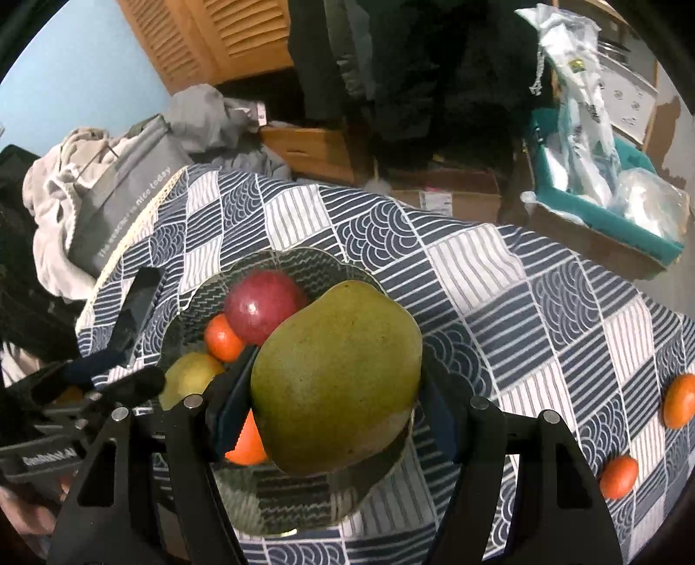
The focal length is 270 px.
Query: I wonder if the big green mango at [337, 378] is further away from the camera than the spot at pixel [133, 361]. True or false?
Result: False.
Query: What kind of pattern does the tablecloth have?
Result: Patchwork of stripes and wavy arcs
Query: Roughly how much farther back than the spot at pixel [524, 353] is the spot at pixel [446, 250]?
Result: Close to 53 millimetres.
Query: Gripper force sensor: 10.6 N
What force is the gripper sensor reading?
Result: The gripper force sensor reads 10.6 N.
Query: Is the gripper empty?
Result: No, it's holding a fruit.
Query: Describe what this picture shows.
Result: A black gripper holds a large green fruit above a clear bowl of other fruit on a patterned tablecloth, with clothes and household clutter in the background.
